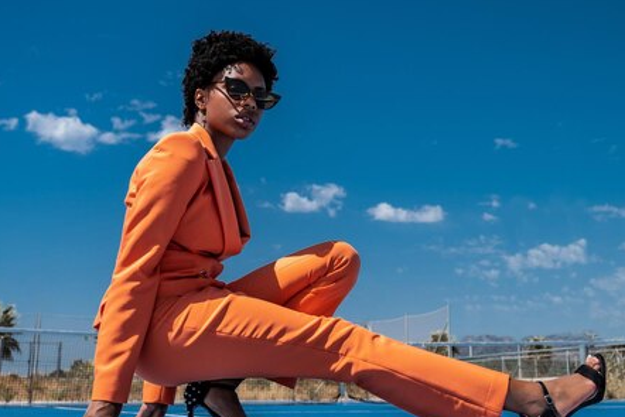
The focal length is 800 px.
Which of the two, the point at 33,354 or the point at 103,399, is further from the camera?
the point at 33,354

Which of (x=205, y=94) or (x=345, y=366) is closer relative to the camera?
(x=345, y=366)

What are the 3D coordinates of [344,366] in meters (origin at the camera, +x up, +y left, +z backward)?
(-0.57, -0.12, -2.91)

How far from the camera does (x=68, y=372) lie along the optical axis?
13802mm

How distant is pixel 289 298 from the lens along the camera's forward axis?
11.1 feet

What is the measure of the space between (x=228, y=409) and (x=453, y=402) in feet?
3.20

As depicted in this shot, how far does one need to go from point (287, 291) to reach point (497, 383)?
97 centimetres

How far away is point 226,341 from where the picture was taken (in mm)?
2934

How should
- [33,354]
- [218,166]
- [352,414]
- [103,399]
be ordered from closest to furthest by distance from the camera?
[103,399] < [218,166] < [352,414] < [33,354]

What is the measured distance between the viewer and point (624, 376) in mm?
19061

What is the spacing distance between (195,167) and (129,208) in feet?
0.97

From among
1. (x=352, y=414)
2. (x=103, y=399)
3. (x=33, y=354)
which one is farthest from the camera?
(x=33, y=354)

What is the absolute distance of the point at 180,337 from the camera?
294 cm

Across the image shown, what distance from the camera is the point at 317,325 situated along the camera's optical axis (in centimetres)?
295

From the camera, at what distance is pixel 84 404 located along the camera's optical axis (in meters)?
11.6

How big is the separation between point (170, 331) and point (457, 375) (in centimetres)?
104

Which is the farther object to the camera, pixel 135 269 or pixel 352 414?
pixel 352 414

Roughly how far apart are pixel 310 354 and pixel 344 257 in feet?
1.95

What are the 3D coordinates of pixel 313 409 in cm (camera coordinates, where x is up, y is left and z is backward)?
(-239, -1, -960)

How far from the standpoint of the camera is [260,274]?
338 centimetres

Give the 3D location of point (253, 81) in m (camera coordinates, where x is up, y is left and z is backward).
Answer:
(0.55, 0.25, -3.50)

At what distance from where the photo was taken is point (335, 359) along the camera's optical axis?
2.92 meters

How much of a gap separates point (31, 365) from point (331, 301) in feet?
37.0
